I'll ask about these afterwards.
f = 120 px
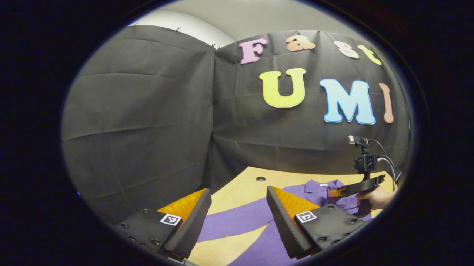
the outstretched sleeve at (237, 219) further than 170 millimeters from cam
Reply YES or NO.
YES
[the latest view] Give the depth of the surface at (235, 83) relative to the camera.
roughly 1001 millimeters
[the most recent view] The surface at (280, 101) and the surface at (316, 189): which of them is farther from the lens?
the surface at (280, 101)
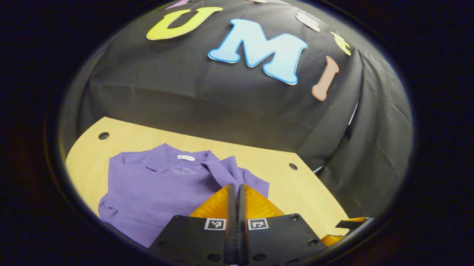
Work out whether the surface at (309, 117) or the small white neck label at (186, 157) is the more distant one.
the surface at (309, 117)
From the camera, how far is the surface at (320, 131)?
roughly 601 millimeters
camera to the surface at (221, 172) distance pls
roughly 168 millimeters
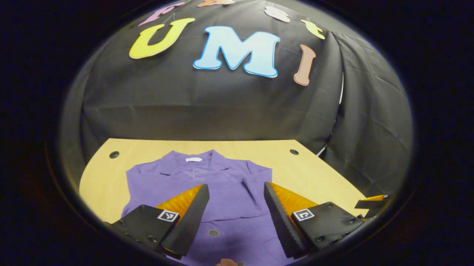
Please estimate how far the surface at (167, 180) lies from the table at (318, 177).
roughly 575 millimeters
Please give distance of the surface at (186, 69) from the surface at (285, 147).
roughly 671 millimeters
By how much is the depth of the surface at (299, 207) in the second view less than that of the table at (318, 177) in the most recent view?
101 millimeters
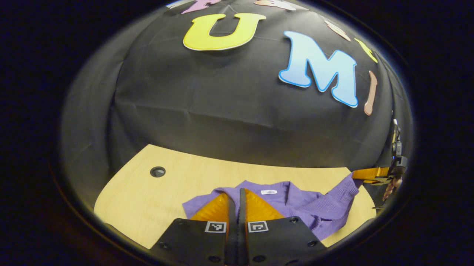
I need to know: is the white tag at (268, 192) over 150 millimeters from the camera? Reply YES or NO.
YES
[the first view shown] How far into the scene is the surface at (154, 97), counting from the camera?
roughly 676 millimeters
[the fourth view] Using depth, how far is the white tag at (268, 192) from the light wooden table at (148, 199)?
roughly 374 millimeters
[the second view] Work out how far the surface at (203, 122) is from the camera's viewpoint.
roughly 496 millimeters
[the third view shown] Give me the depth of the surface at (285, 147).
roughly 628 millimeters
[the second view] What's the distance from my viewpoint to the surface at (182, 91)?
roughly 407 millimeters
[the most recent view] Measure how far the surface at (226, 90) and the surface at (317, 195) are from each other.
roughly 564 millimeters
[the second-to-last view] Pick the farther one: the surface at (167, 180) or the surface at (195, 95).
the surface at (195, 95)
